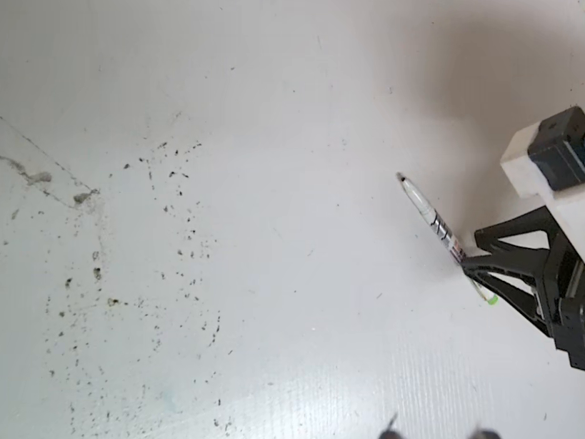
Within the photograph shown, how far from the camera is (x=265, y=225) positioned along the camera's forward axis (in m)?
0.284

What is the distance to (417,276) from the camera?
0.334 m

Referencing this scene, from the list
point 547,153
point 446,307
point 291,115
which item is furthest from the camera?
point 446,307

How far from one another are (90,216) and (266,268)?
0.085m

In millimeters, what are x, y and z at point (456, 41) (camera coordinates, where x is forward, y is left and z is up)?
(356, -128, 133)

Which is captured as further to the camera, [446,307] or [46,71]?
[446,307]

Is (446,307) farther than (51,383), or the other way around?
(446,307)

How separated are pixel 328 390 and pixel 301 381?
2.0 cm

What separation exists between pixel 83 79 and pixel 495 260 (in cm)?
24.6

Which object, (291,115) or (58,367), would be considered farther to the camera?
(291,115)

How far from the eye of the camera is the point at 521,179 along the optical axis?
9.45 inches

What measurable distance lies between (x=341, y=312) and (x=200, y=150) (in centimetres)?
12.1

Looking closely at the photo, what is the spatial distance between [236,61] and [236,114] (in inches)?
1.06

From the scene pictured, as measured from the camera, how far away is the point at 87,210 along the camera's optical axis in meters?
0.248

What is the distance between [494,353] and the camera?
371 mm

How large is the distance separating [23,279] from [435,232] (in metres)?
0.233

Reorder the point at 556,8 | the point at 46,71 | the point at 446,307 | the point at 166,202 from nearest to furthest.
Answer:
the point at 46,71
the point at 166,202
the point at 446,307
the point at 556,8

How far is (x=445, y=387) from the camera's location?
34.5cm

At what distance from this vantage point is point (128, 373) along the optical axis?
0.837ft

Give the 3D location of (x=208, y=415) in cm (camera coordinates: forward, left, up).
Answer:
(27.1, 3.7, -9.1)

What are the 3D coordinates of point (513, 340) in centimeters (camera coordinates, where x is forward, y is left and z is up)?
(38.2, -18.7, -9.9)

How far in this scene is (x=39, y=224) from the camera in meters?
0.241

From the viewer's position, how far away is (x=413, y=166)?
0.334m
